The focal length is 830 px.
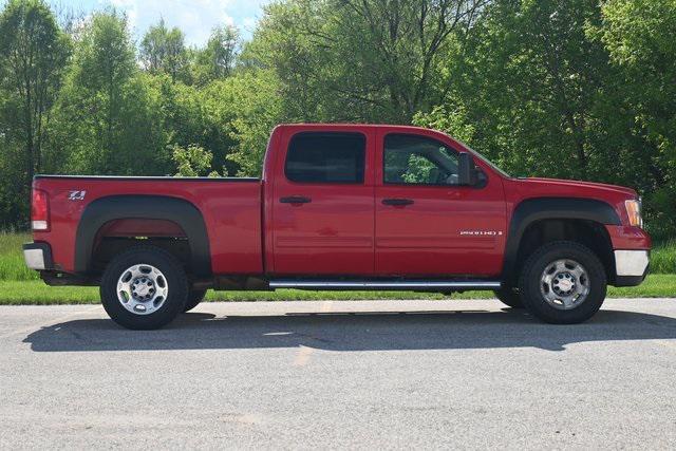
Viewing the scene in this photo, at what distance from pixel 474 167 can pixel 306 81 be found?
108 ft

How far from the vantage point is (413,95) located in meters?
42.1

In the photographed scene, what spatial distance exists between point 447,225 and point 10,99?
5363 cm

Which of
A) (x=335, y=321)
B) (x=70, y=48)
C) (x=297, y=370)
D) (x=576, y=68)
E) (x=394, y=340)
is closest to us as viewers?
(x=297, y=370)

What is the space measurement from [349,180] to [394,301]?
3.22 m

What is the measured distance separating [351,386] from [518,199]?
361 cm

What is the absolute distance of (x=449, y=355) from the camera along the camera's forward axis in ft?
23.1

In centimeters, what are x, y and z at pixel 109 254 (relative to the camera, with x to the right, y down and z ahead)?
(-251, 31, 911)

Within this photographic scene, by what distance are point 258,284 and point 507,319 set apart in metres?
2.84

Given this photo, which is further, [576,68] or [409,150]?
[576,68]

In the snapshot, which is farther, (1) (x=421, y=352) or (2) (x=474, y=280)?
(2) (x=474, y=280)

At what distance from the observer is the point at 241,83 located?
6550cm

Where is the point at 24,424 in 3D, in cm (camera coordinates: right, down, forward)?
(-187, 118, 494)

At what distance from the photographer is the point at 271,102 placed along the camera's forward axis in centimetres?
4509

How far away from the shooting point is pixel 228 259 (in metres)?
8.62

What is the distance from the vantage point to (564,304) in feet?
28.6

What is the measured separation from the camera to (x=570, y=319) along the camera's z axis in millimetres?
8656

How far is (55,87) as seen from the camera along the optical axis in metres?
58.7

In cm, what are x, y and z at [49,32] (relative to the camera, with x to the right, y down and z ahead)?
(-1940, -1298, 5566)

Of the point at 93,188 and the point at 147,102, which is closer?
the point at 93,188

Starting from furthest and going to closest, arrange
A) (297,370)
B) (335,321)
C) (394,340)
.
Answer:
(335,321) → (394,340) → (297,370)

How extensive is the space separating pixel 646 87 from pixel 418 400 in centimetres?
3074

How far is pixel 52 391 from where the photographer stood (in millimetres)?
5820
